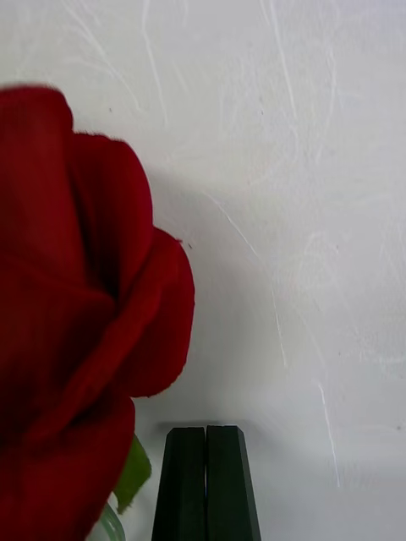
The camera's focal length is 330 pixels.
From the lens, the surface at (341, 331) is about 9cm away.
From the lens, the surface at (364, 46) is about 8cm away.
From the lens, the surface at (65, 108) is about 9cm away.
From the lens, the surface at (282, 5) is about 8cm away.
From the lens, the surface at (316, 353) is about 10cm away.
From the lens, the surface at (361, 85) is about 8cm away.
